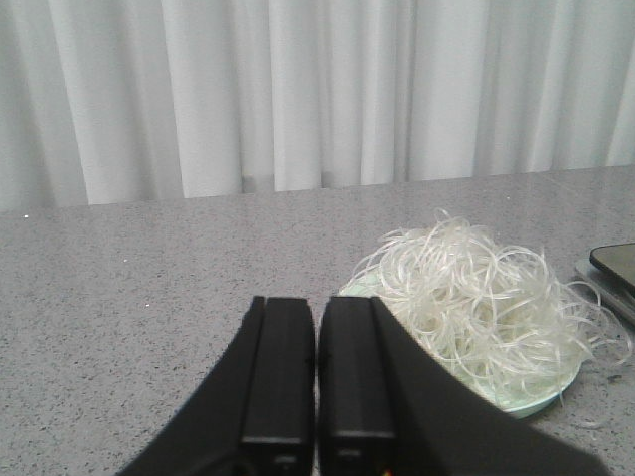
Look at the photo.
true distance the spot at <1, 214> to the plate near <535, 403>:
68 cm.
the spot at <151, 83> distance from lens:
67 cm.
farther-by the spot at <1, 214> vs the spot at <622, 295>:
27 cm.
